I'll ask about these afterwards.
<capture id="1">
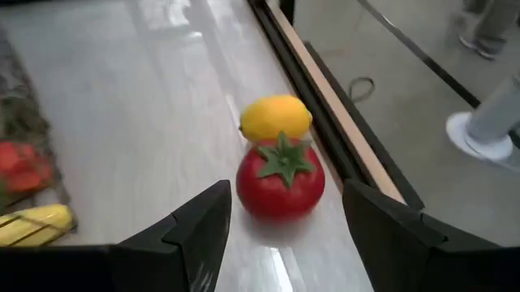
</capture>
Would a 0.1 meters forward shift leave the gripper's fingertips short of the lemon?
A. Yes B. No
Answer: A. Yes
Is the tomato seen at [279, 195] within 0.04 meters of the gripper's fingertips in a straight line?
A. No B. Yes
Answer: A. No
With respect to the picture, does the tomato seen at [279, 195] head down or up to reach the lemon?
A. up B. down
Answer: A. up
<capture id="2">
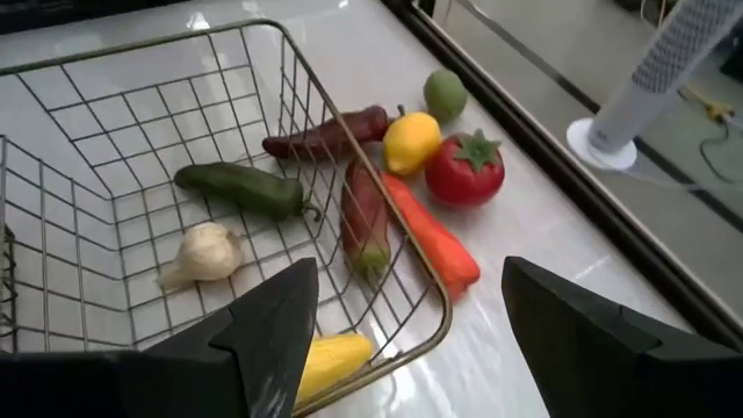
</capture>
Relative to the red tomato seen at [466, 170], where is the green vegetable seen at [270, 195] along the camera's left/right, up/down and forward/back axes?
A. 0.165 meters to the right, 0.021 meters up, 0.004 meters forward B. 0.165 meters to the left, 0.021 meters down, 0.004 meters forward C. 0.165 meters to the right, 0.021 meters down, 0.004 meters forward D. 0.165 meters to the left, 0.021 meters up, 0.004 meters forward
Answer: B. 0.165 meters to the left, 0.021 meters down, 0.004 meters forward
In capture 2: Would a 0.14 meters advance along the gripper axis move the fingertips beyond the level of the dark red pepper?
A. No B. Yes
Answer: A. No
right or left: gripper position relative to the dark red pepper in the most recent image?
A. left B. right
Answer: B. right
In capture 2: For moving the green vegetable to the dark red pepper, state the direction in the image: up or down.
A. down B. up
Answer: B. up
